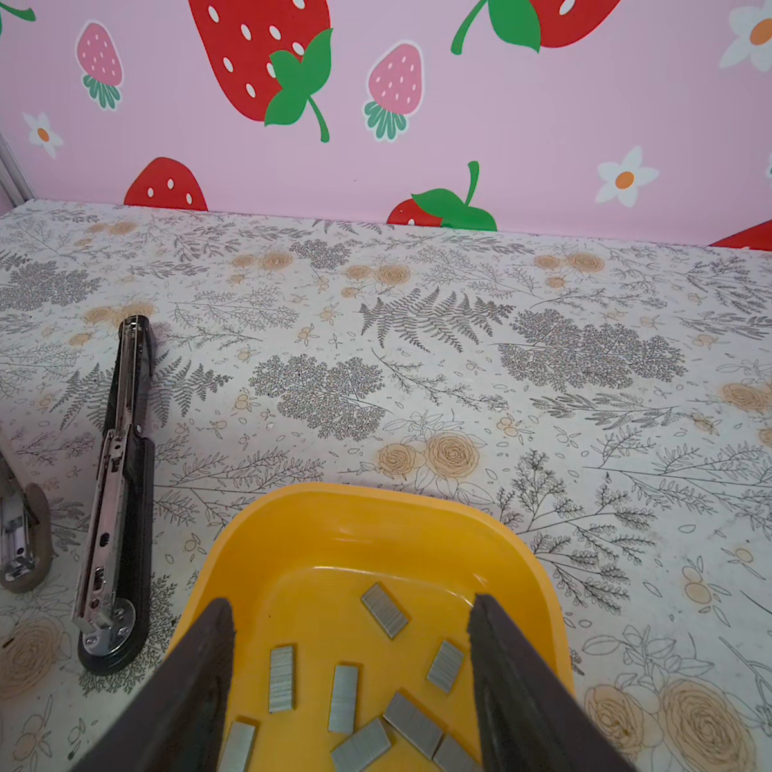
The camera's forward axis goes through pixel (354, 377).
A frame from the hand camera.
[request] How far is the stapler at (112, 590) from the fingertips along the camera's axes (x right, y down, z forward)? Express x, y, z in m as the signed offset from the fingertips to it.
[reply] (-0.135, 0.064, 0.151)
